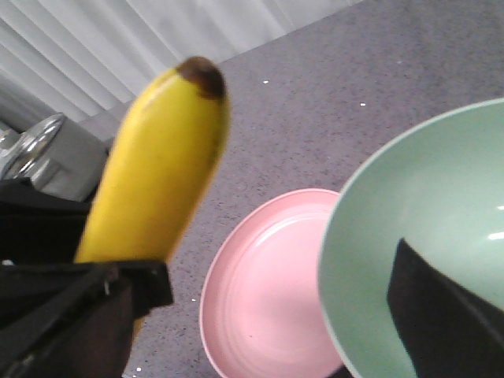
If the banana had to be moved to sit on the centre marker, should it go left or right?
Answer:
right
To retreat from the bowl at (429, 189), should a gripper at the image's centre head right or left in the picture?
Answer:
left
